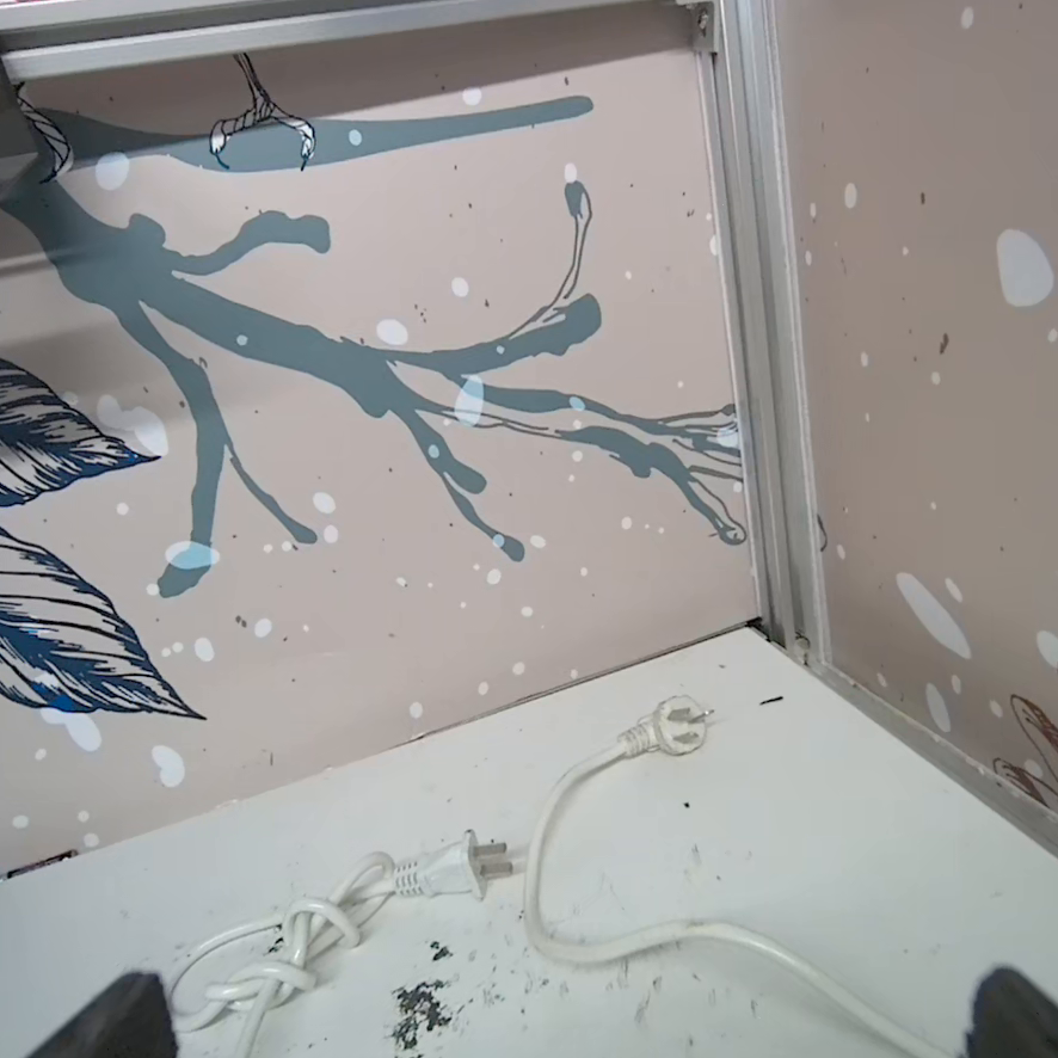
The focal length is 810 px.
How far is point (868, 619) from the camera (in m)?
0.561
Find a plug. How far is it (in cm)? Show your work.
Position in the image: (449, 872)
Edge pixels: (398, 863), (513, 865)
Apparent size = sqrt((513 - 398)^2 + (865 - 863)^2) = 115 px
True size ≈ 5.7 cm
Distance from the camera = focal length * true size / apparent size = 810 * 5.7 / 115 = 40.1 cm
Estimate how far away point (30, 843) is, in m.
0.518
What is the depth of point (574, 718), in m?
0.532
